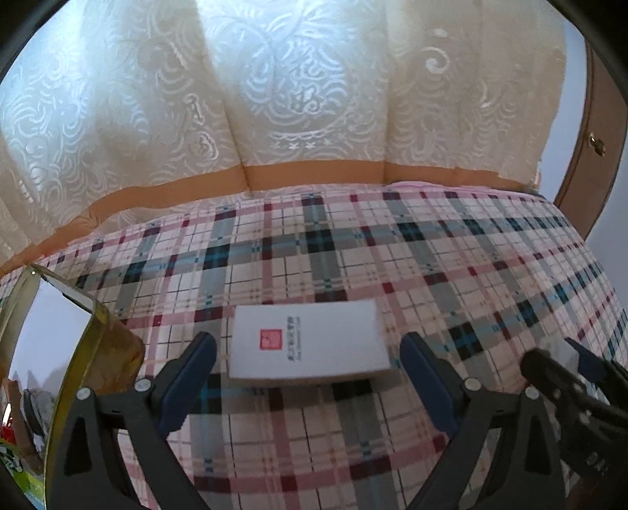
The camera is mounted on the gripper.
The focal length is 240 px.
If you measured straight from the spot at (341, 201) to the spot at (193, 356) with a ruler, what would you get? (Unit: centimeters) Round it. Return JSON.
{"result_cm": 19}
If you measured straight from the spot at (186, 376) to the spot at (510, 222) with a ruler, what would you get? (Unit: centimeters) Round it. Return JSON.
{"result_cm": 34}
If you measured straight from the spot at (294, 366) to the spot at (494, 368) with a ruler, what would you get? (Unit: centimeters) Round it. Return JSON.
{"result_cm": 13}
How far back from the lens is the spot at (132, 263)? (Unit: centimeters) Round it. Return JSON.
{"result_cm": 18}
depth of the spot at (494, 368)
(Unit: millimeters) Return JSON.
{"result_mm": 112}
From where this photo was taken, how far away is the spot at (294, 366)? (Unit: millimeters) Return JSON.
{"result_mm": 104}
